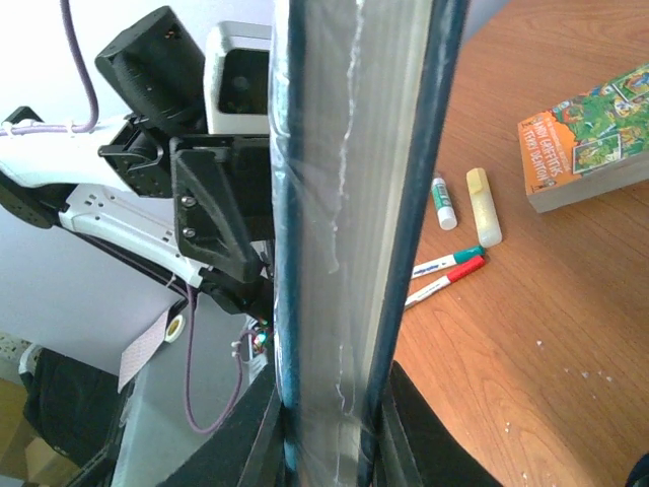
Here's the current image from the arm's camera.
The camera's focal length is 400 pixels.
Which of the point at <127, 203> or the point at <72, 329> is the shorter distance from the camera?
Should be the point at <127, 203>.
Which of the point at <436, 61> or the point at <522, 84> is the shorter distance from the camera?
Should be the point at <436, 61>.
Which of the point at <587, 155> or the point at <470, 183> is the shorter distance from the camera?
Should be the point at <587, 155>.
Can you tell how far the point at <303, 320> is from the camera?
Its depth is about 63 millimeters.
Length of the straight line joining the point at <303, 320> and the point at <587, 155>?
Around 412 millimeters.
